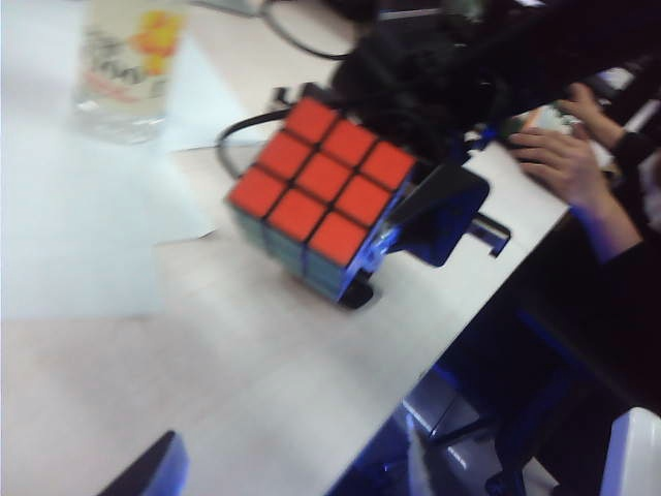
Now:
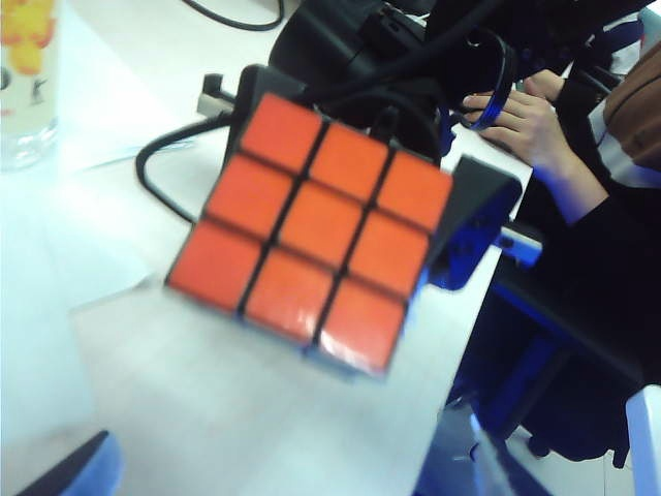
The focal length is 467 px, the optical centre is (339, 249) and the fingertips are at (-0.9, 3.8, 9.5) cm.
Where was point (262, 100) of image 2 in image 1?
[303, 100]
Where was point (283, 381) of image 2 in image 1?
[299, 323]
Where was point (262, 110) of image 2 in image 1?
[301, 105]
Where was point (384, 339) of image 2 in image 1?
[350, 248]
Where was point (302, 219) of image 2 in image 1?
[312, 172]
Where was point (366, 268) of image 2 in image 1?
[346, 206]
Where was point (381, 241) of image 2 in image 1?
[359, 192]
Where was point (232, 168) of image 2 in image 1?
[276, 138]
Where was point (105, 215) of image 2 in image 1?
[191, 184]
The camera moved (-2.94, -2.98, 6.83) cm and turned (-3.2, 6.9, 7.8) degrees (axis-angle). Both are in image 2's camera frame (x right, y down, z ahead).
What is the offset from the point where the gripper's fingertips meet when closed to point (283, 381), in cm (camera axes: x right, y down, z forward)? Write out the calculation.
Same point in image 1: (299, 323)
Lens distortion: small
Without the rotation = (299, 323) rotated by (3.2, -6.9, -7.8) degrees = (251, 306)
Shift in y = 306 - 381 = -75 px
Pixels from centre = 306 - 249 = 57 px
Depth = (focal length · move down - pixels from centre · move ahead) / shift = (467 · (-2.98) - 57 · 6.83) / (-75) = (-1391.66 - 389.31) / (-75) = -1780.97 / (-75) = 23.7 cm
Right of the camera = (x - centre x) · depth / focal length = (283 - 339) · 23.7 / 467 = -2.8 cm
Down from the camera = (y - centre y) · depth / focal length = (381 - 249) · 23.7 / 467 = 6.7 cm
From the fingertips = (right, down, depth) - fingertips = (-2.8, 6.7, 23.7) - (-0.9, 3.8, 9.5) = (-1.9, 2.9, 14.2) cm
Would closing now pinch that exact spot? no
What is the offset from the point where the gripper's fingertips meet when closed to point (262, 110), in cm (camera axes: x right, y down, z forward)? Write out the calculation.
Same point in image 1: (301, 105)
Lens distortion: small
Without the rotation = (301, 105) rotated by (3.2, -6.9, -7.8) degrees = (220, 83)
Shift in x = 220 - 262 = -42 px
Pixels from centre = 220 - 339 = -119 px
Depth = (focal length · move right - pixels from centre · move ahead) / shift = (467 · (-2.94) - (-119) · 6.83) / (-42) = (-1372.98 - (-812.77)) / (-42) = -560.21 / (-42) = 13.3 cm
Right of the camera = (x - centre x) · depth / focal length = (262 - 339) · 13.3 / 467 = -2.2 cm
Down from the camera = (y - centre y) · depth / focal length = (110 - 249) · 13.3 / 467 = -4.0 cm
From the fingertips = (right, down, depth) - fingertips = (-2.2, -4.0, 13.3) - (-0.9, 3.8, 9.5) = (-1.3, -7.8, 3.8) cm
Would closing now pinch that exact spot? no
